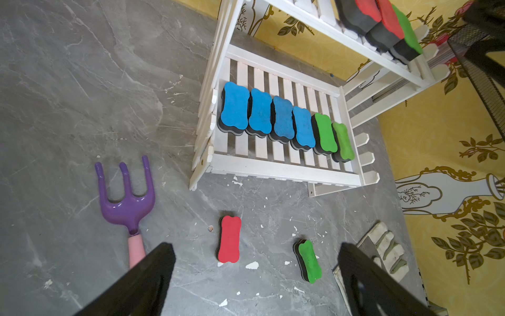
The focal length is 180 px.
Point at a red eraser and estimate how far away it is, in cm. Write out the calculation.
Pixel: (228, 252)
Edges: (220, 238), (239, 240)
Size in pixels = sqrt((239 - 220)^2 + (240 - 238)^2) = 19 px
Physical size ≈ 3.5 cm
Distance = focal length * physical size / size in pixels = 180 * 3.5 / 19 = 33.2 cm
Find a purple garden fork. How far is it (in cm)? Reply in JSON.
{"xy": [125, 213], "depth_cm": 27.2}
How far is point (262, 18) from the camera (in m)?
0.538
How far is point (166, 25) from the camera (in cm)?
43.3
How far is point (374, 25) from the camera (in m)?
0.183
